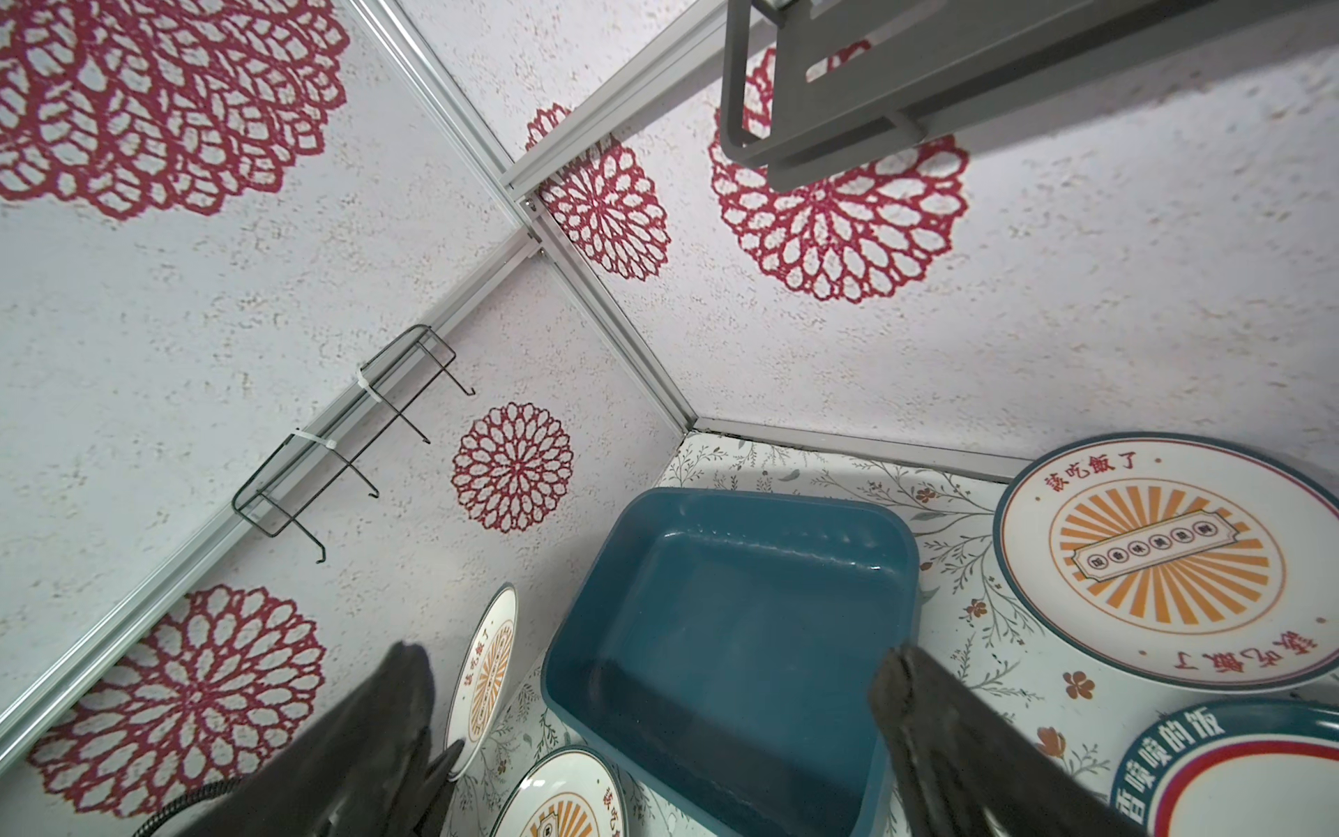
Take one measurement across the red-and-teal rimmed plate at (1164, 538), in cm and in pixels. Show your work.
Physical span ≈ 17.5 cm
Edge pixels: (1166, 434), (1166, 683)
Apparent span = 683 - 434 = 249 px
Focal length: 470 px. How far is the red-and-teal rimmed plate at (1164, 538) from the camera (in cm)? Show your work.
Distance from the camera = focal length * physical span / apparent span = 470 * 17.5 / 249 = 33.0 cm
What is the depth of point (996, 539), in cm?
37.4
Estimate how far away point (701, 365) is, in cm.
68.0
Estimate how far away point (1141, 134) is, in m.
0.25
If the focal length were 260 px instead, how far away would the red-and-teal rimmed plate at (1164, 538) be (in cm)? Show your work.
Distance from the camera = focal length * physical span / apparent span = 260 * 17.5 / 249 = 18.3 cm
